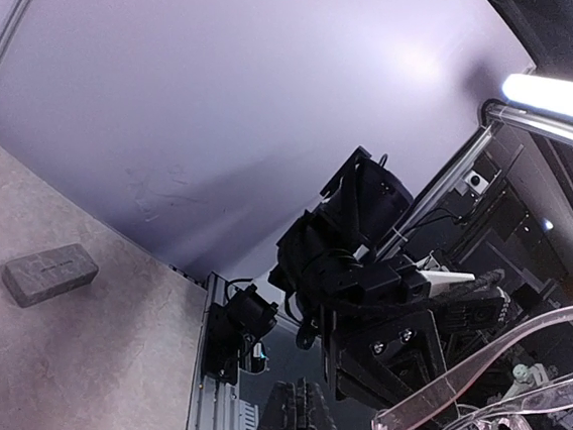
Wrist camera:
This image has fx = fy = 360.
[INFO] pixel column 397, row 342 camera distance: 20 cm.
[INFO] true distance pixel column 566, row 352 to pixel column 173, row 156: 349 cm.
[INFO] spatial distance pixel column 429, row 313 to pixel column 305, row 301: 9 cm.
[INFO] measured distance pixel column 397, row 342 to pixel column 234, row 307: 43 cm.
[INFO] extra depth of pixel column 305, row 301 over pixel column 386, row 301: 4 cm.
